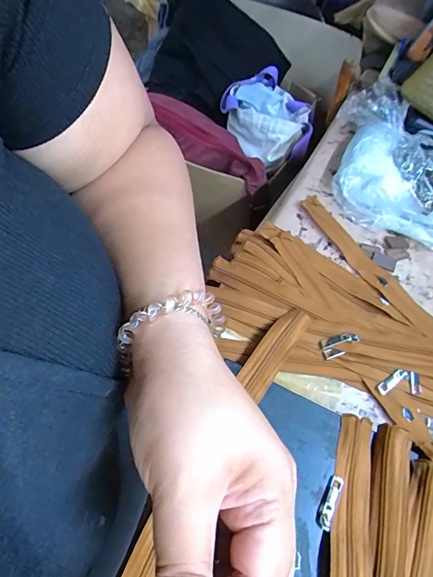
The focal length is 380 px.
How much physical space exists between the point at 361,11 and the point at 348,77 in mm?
191

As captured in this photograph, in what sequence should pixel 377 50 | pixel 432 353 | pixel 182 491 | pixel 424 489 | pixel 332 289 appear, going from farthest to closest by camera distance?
pixel 377 50 > pixel 332 289 > pixel 432 353 > pixel 424 489 > pixel 182 491

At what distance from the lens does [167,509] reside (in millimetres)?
147

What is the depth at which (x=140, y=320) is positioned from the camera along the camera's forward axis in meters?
0.189

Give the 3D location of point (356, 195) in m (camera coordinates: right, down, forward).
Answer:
(0.190, -0.126, 0.515)

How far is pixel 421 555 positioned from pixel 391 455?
72 millimetres

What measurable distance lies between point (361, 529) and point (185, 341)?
0.245 m

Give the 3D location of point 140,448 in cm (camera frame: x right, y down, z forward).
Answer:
(-3.2, 6.7, 15.9)

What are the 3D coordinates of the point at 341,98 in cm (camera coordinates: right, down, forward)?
(23.3, -35.3, 70.4)

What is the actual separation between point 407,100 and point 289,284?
35.7 centimetres

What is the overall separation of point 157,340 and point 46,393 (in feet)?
0.177

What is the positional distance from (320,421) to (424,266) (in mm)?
271

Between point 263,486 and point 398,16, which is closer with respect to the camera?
point 263,486

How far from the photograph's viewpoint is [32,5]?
6.22 inches

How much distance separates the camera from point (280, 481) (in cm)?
15.8

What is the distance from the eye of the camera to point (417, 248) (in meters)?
0.505

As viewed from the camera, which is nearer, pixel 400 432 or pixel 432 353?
pixel 400 432

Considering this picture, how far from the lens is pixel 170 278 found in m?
0.210

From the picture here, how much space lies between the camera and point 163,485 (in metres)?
0.150

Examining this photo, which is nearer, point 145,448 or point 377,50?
point 145,448

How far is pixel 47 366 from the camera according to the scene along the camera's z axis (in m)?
0.151

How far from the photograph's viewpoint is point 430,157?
0.496m

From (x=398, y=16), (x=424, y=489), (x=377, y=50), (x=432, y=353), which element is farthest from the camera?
(x=377, y=50)
